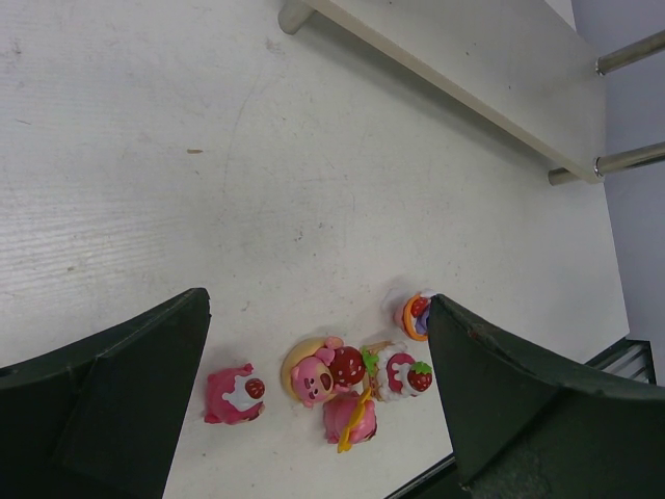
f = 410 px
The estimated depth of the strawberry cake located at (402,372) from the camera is 0.36 meters.
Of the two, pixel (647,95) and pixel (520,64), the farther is pixel (647,95).
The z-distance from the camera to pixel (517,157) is 0.57 meters.
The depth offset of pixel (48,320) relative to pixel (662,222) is -0.44 meters.
